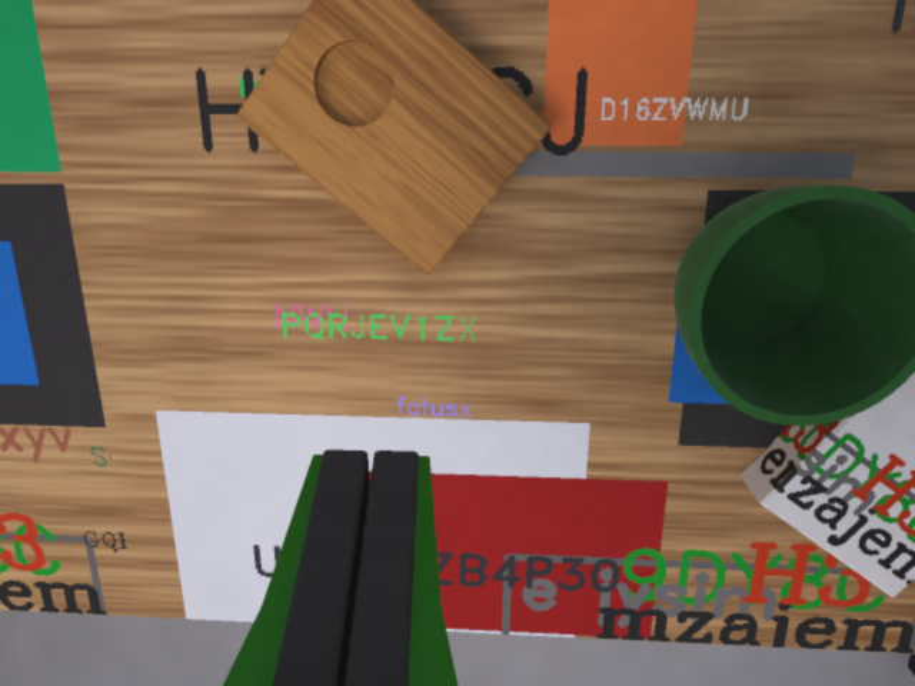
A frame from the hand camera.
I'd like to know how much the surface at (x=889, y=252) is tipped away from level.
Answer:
roughly 83 degrees
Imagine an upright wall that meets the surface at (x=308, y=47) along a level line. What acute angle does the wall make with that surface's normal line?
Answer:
roughly 0 degrees
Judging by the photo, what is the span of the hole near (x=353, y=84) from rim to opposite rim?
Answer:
roughly 2.0 cm
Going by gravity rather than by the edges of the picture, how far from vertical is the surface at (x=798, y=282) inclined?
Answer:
roughly 90 degrees
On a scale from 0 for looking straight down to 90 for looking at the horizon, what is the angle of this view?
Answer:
roughly 18 degrees
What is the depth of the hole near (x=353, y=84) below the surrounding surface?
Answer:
roughly 0.3 cm
